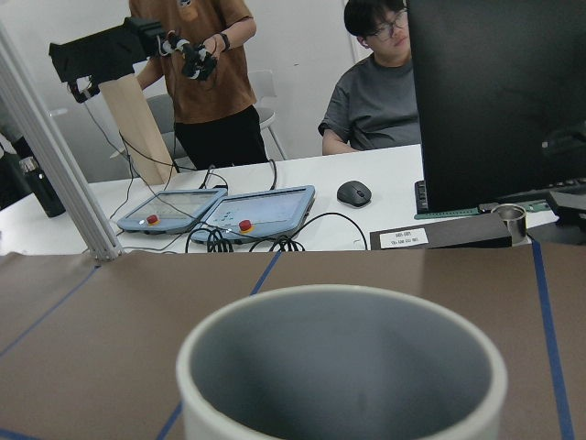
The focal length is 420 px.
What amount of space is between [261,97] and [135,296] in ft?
5.757

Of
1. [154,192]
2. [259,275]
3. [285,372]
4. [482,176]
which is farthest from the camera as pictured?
[154,192]

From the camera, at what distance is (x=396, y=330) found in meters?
0.144

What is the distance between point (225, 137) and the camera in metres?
1.862

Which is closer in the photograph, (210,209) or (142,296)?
(142,296)

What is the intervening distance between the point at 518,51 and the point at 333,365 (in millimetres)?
561

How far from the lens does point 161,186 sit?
5.120 feet

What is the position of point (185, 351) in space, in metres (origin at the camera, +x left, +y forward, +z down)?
(0.032, 0.123, 0.039)

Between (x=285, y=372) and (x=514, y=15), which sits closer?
(x=285, y=372)

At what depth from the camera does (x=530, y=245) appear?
0.587 metres

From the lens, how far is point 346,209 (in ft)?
3.413

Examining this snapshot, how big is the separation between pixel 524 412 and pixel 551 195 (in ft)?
1.556

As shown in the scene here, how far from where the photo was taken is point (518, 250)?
587 mm

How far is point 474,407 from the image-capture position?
120 mm

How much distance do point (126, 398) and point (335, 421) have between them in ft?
1.564

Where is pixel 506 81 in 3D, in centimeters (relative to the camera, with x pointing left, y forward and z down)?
(-28.8, 57.3, -18.6)

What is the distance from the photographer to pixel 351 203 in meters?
1.052

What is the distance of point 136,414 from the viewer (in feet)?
1.689

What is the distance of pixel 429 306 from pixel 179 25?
1.827 meters

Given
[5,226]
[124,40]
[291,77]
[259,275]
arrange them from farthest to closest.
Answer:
[291,77]
[5,226]
[124,40]
[259,275]

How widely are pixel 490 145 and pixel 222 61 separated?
4.483 feet

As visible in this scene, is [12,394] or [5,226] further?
[5,226]

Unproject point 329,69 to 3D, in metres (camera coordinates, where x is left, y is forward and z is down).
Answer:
(-0.204, 2.471, -0.871)
